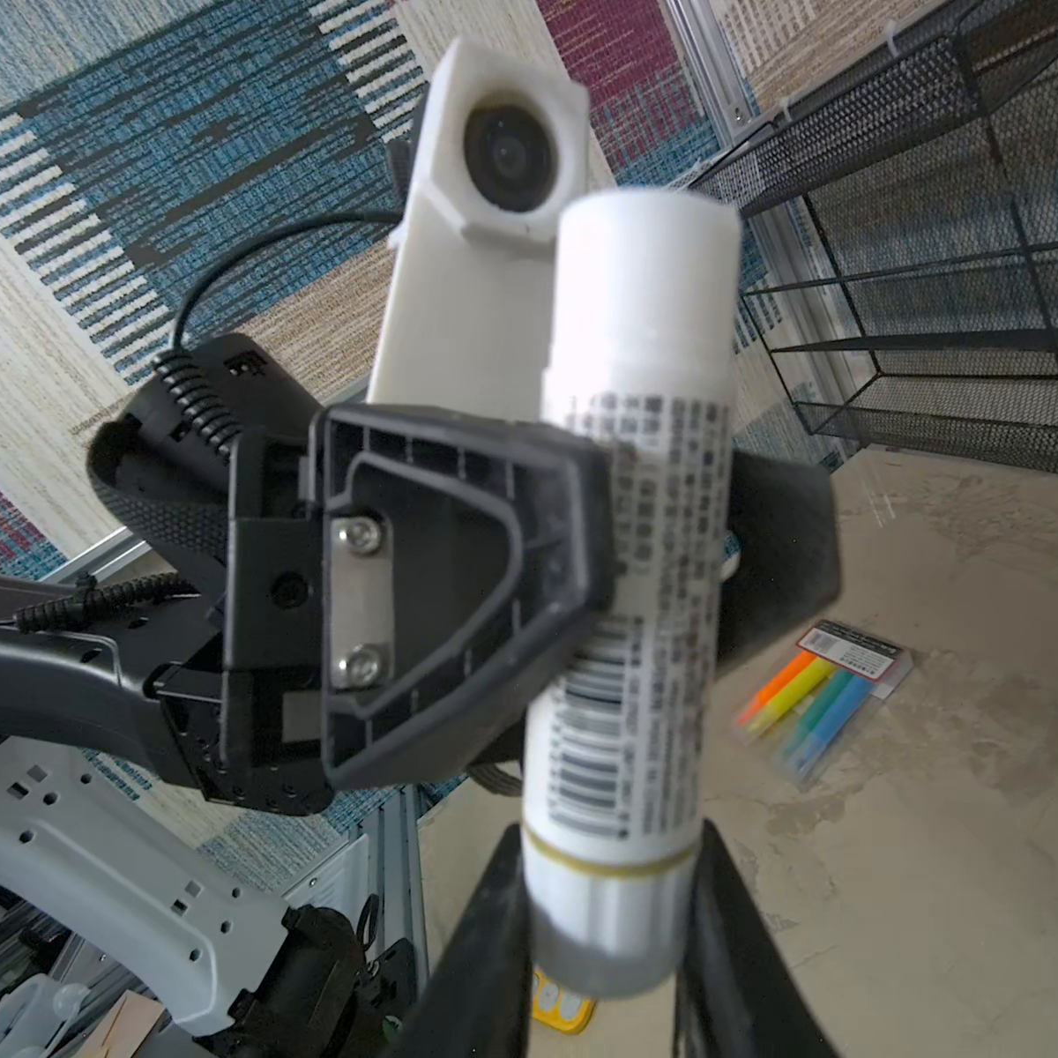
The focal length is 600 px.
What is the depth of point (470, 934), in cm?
7.0
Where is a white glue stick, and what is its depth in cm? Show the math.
Location: (638, 380)
Endpoints: (607, 996), (648, 189)
Size in pixels = √((648 − 607)² + (996 − 189)²) = 808 px
Real size ≈ 8.8 cm
Depth = focal length × real size / size in pixels = 600 × 8.8 / 808 = 6.5 cm
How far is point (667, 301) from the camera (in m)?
0.07
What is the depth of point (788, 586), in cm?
7.5
